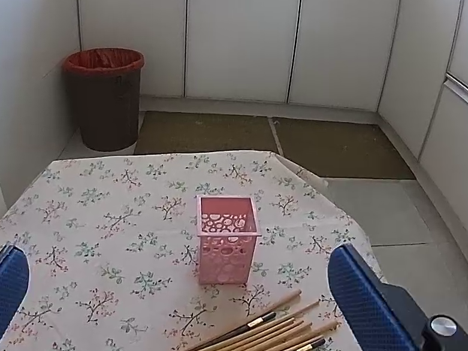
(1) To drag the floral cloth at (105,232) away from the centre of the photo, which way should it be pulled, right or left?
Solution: left
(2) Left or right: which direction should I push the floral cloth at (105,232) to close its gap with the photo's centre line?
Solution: right
